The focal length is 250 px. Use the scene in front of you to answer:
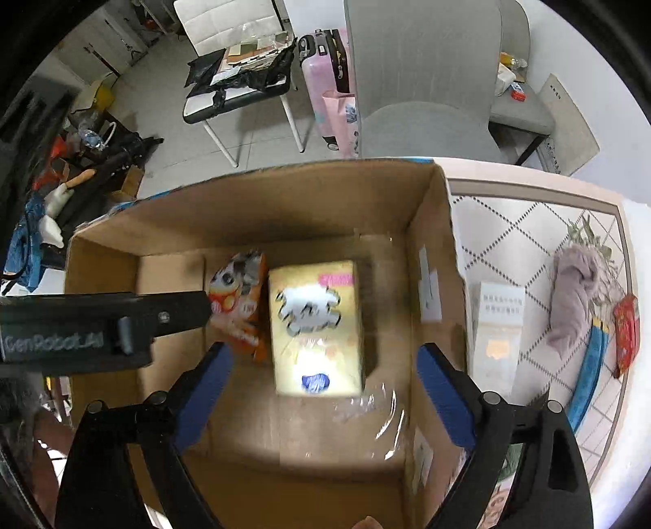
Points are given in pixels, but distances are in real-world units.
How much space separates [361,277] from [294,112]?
1270 millimetres

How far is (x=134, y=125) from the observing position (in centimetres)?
141.9

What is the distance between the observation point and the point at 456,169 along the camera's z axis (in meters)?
0.22

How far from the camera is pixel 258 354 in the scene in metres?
0.19

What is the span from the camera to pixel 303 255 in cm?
22.5

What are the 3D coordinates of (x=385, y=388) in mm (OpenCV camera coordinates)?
(53, 97, 196)

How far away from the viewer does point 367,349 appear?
0.20 m

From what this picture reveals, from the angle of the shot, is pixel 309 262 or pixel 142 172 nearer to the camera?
pixel 309 262

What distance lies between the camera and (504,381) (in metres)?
0.18

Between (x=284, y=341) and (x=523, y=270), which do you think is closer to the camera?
(x=284, y=341)

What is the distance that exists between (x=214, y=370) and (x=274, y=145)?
1.24m

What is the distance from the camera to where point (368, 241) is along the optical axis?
0.22 metres

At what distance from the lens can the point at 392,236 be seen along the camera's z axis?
0.21 metres

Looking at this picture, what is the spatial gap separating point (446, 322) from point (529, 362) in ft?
0.55

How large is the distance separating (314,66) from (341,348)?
829 millimetres

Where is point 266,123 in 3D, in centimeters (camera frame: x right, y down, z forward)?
(-30.4, -81.1, 113.5)

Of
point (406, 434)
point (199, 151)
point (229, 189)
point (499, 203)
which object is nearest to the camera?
point (229, 189)

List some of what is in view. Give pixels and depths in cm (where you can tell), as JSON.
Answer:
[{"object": "red packet", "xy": [627, 333]}, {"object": "white carton", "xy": [498, 325], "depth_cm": 18.6}]
